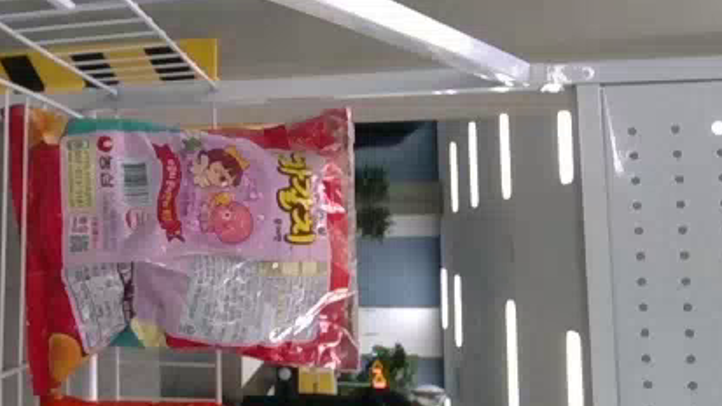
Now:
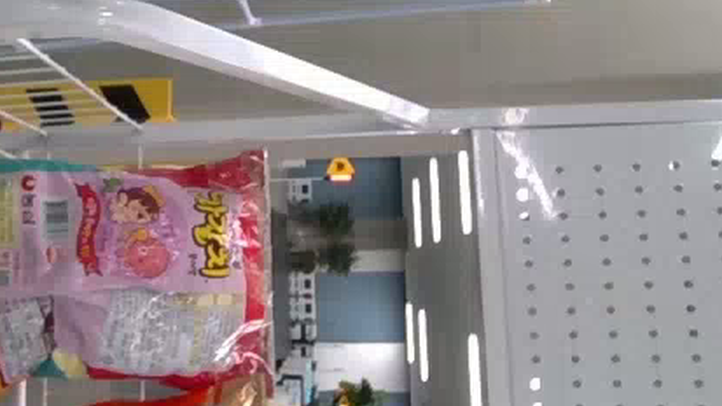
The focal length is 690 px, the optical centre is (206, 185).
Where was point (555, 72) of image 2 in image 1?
[622, 29]
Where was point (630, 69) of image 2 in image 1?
[705, 24]
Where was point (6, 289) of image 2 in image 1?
[85, 255]
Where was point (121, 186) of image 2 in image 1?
[202, 147]
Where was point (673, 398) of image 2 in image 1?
out of view
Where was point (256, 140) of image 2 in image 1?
[339, 99]
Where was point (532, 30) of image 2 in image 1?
out of view
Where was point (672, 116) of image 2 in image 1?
out of view
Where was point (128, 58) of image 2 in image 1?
[173, 18]
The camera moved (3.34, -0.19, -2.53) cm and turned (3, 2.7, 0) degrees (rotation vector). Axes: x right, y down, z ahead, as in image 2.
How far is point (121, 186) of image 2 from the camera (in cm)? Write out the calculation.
Same point in image 1: (202, 147)
Lens distortion: small
Corrected for the turn = (202, 147) rotated by (-3, -2.7, 0) degrees = (169, 183)
Shift in x = 169 − 121 = 48 px
Pixels from centre = 169 − 206 = -37 px
Depth = (focal length × move right − pixels from centre × move ahead) ÷ shift = (690 × 3.34 − (-37) × (-2.53)) ÷ 48 = (2304.6 − 93.61) ÷ 48 = 2210.99 ÷ 48 = 46.1 cm
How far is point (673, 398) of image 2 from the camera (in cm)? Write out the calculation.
Same point in image 1: out of view, so can't triangulate
Depth by eye ≈ 44.5 cm
